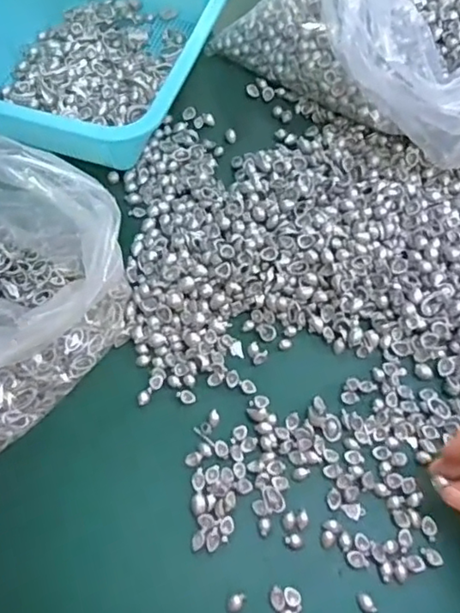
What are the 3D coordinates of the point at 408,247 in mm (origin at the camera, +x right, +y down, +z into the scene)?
(131, -44, 417)

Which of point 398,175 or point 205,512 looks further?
point 398,175

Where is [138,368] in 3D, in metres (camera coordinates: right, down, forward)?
(-0.059, 0.038, 0.377)

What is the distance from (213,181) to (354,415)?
20.2 centimetres

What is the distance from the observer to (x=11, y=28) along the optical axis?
1.547ft

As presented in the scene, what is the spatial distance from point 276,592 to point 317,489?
5.7 cm

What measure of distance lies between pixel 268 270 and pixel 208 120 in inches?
6.29

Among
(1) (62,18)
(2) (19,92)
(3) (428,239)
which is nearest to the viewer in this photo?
(3) (428,239)

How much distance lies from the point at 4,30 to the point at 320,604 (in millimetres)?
482

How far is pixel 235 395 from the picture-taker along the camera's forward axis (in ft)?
1.222

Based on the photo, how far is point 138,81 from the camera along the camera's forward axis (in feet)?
1.586

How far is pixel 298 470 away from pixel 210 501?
2.13 inches

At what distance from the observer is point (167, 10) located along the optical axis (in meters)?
0.529

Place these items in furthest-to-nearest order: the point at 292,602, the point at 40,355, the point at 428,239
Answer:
1. the point at 428,239
2. the point at 40,355
3. the point at 292,602

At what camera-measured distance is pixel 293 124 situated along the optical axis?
0.483m

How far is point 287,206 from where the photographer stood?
422mm

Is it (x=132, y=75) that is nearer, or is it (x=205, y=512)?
(x=205, y=512)

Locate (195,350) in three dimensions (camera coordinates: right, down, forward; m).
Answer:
(-0.023, 0.027, 0.382)

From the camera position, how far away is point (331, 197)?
0.433 meters

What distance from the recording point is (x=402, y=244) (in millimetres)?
419

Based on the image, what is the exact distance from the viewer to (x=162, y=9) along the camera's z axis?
53.1 centimetres

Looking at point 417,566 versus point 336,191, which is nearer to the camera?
point 417,566

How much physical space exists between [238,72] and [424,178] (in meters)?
0.193
